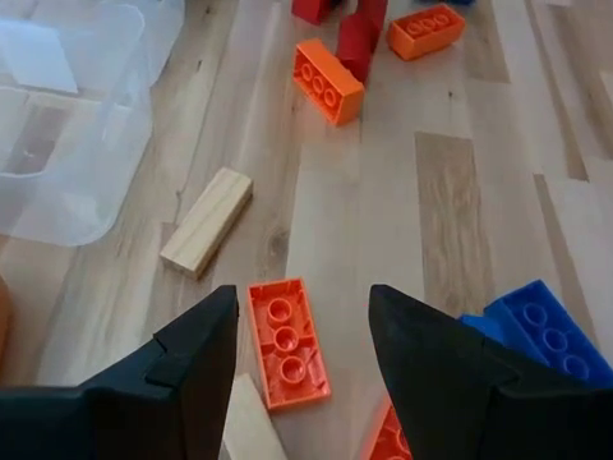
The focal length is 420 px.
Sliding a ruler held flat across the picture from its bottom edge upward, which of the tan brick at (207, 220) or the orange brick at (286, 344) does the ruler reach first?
The orange brick.

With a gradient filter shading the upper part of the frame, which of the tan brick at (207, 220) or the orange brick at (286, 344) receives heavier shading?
The tan brick.

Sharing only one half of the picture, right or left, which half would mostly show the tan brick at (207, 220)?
Left.

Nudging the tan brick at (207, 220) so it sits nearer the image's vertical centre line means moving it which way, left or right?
Right.

